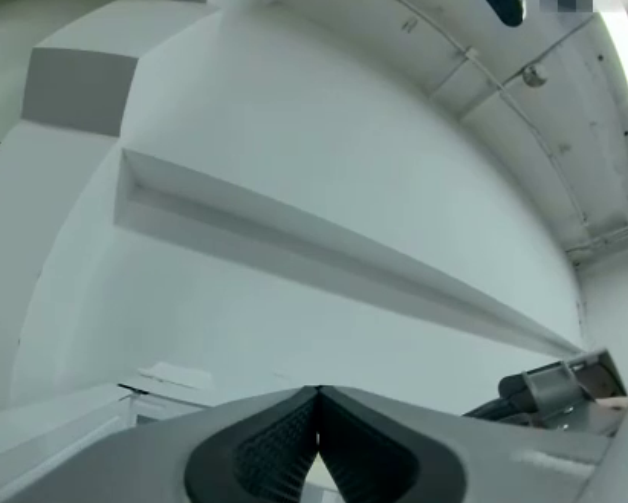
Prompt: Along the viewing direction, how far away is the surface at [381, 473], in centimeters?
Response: Looks like 5.5 centimeters.

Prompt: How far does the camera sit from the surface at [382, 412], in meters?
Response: Approximately 0.072 meters.

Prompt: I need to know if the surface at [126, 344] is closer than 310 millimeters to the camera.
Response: no

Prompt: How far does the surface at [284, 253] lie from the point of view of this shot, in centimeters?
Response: Its depth is about 75.9 centimeters.

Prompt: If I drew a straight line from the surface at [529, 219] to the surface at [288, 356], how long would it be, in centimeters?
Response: roughly 247.7 centimeters

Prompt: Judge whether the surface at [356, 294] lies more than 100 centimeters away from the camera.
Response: no

